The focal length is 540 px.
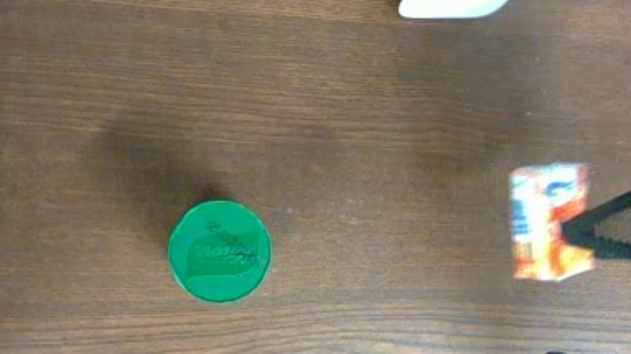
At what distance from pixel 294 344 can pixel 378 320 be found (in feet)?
0.237

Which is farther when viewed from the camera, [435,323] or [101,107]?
[435,323]

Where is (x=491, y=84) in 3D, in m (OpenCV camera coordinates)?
(0.151, -0.079, 0.478)

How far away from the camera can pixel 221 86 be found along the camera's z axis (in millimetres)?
426

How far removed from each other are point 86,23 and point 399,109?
0.260 m

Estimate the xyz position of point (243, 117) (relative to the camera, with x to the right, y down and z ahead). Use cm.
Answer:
(-5.9, -4.7, 42.8)

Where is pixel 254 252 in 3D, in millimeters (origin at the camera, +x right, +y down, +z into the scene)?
(-39, 49, 339)

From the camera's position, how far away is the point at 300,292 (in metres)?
0.428

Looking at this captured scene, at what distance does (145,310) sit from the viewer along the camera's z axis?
0.400m

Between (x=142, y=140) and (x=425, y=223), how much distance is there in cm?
24.1

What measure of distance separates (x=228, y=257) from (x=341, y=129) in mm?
161

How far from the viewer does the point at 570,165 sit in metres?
0.458

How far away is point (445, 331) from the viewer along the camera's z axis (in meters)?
0.452

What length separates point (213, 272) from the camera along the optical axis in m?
0.333

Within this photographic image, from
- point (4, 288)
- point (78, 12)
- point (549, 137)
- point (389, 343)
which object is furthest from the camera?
point (549, 137)

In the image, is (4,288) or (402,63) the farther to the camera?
(402,63)

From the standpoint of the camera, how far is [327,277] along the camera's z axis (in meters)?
0.433

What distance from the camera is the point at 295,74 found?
440 mm

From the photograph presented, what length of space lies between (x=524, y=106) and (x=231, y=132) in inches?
10.12

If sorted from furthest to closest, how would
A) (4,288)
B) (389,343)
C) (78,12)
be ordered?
(389,343) → (78,12) → (4,288)

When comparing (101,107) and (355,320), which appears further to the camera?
(355,320)

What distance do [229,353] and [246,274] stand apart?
109mm

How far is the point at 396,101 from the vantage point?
458 millimetres
